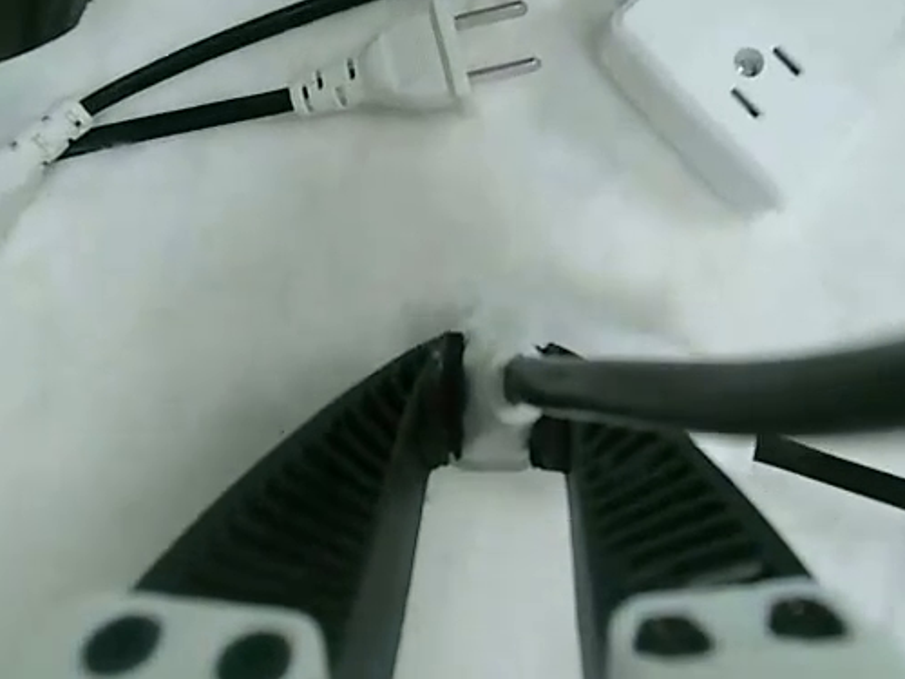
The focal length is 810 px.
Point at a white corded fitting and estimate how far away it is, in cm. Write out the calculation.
Position in the image: (413, 67)
Edges: (394, 22), (434, 110)
Span in pixels = √((434 − 394)² + (110 − 22)²) = 97 px
Actual span ≈ 2.1 cm
Depth = focal length × actual span / span in pixels = 810 × 2.1 / 97 = 17.5 cm
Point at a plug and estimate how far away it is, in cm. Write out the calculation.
Position in the image: (730, 82)
Edges: (654, 130), (779, 14)
Span in pixels = √((779 − 654)² + (130 − 14)²) = 171 px
Actual span ≈ 3.3 cm
Depth = focal length × actual span / span in pixels = 810 × 3.3 / 171 = 15.6 cm
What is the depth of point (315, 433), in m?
0.11
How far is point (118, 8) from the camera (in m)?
0.19
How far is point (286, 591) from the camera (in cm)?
8.3
